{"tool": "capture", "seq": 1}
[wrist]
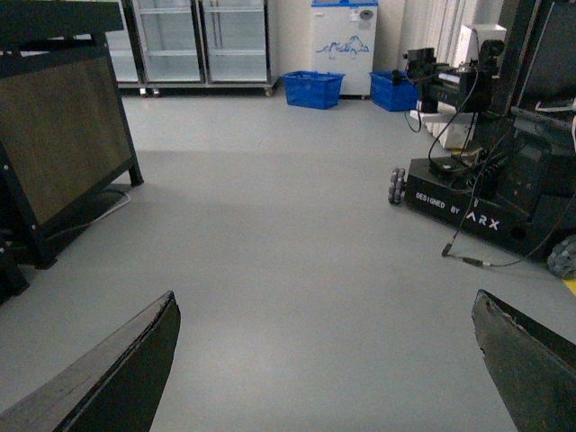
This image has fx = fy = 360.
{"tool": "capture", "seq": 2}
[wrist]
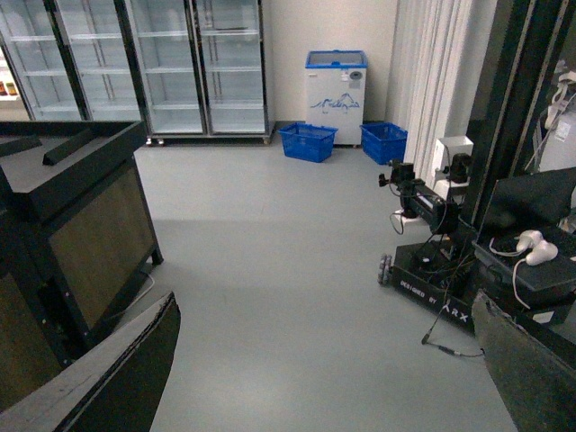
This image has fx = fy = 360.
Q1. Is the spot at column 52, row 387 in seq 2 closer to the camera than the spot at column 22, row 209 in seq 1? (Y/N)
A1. Y

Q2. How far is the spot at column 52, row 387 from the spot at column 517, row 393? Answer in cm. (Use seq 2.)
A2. 9.9

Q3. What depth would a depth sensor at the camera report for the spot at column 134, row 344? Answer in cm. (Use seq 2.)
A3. 7.8

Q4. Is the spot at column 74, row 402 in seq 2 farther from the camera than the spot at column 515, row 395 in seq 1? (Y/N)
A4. N

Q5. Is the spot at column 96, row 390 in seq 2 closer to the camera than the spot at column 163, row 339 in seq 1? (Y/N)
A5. Y

